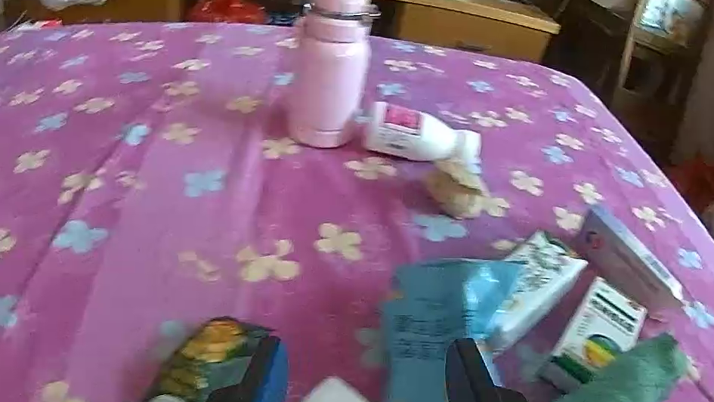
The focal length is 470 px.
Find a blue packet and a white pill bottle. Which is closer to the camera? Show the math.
Blue packet: at (433, 329), depth ≈ 26.7 cm
White pill bottle: at (416, 136), depth ≈ 43.1 cm
Depths: 26.7 < 43.1
Answer: blue packet
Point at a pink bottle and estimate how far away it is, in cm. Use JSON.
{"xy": [330, 79], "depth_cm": 40.3}
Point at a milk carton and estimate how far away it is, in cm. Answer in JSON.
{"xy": [535, 292], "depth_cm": 30.2}
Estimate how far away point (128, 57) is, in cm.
56.2
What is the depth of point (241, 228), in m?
0.35
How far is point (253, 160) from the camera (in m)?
0.42
